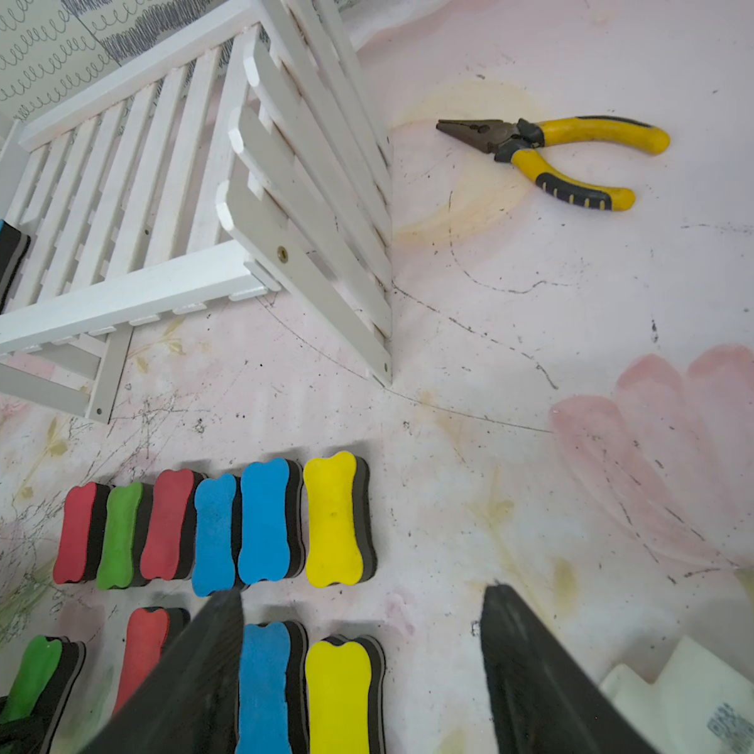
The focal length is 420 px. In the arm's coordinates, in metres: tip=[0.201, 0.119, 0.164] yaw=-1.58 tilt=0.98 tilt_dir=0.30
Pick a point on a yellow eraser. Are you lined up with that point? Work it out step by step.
Yellow eraser: pixel (344, 666)
Where the gripper would land if lowered vertically: (480, 598)
Offset right in the picture ≈ -0.071 m
Offset up in the picture ≈ -0.031 m
Picture right, in the arm's axes = (cos(yaw), sin(yaw)) = (cos(-1.58), sin(-1.58)) = (-0.009, -1.000)
Picture up, in the arm's axes = (-sin(yaw), cos(yaw)) = (1.000, -0.009)
Move = offset right * picture right + offset up * picture up = -0.071 * (-0.009, -1.000) + (-0.031) * (1.000, -0.009) = (-0.030, 0.071) m
Target = tip + move = (0.201, 0.119) + (-0.030, 0.071) = (0.171, 0.190) m
Length of the move = sqrt((-0.030)^2 + 0.071^2) = 0.077 m
Lined up (within 0.02 m)? 0.077 >= 0.02, so no
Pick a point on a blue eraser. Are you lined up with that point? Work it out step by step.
Blue eraser: pixel (273, 543)
Where the gripper would land if lowered vertically: (480, 598)
Offset right in the picture ≈ -0.121 m
Offset up in the picture ≈ 0.027 m
Picture right, in the arm's axes = (cos(yaw), sin(yaw)) = (cos(-1.58), sin(-1.58)) = (-0.009, -1.000)
Picture up, in the arm's axes = (-sin(yaw), cos(yaw)) = (1.000, -0.009)
Move = offset right * picture right + offset up * picture up = -0.121 * (-0.009, -1.000) + 0.027 * (1.000, -0.009) = (0.028, 0.121) m
Target = tip + move = (0.201, 0.119) + (0.028, 0.121) = (0.229, 0.240) m
Length of the move = sqrt(0.028^2 + 0.121^2) = 0.124 m
Lined up (within 0.02 m)? 0.124 >= 0.02, so no
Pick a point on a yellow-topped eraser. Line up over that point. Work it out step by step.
Yellow-topped eraser: pixel (335, 477)
Where the gripper would land if lowered vertically: (480, 598)
Offset right in the picture ≈ -0.077 m
Offset up in the picture ≈ 0.061 m
Picture right, in the arm's axes = (cos(yaw), sin(yaw)) = (cos(-1.58), sin(-1.58)) = (-0.009, -1.000)
Picture up, in the arm's axes = (-sin(yaw), cos(yaw)) = (1.000, -0.009)
Move = offset right * picture right + offset up * picture up = -0.077 * (-0.009, -1.000) + 0.061 * (1.000, -0.009) = (0.062, 0.076) m
Target = tip + move = (0.201, 0.119) + (0.062, 0.076) = (0.263, 0.195) m
Length of the move = sqrt(0.062^2 + 0.076^2) = 0.098 m
Lined up to begin with (within 0.02 m)? 0.098 >= 0.02, so no
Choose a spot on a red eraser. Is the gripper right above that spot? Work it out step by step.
Red eraser: pixel (84, 516)
Where the gripper would land if lowered vertically: (480, 598)
Offset right in the picture ≈ -0.306 m
Offset up in the picture ≈ 0.051 m
Picture right, in the arm's axes = (cos(yaw), sin(yaw)) = (cos(-1.58), sin(-1.58)) = (-0.009, -1.000)
Picture up, in the arm's axes = (-sin(yaw), cos(yaw)) = (1.000, -0.009)
Move = offset right * picture right + offset up * picture up = -0.306 * (-0.009, -1.000) + 0.051 * (1.000, -0.009) = (0.054, 0.306) m
Target = tip + move = (0.201, 0.119) + (0.054, 0.306) = (0.255, 0.425) m
Length of the move = sqrt(0.054^2 + 0.306^2) = 0.311 m
Lined up (within 0.02 m)? 0.311 >= 0.02, so no
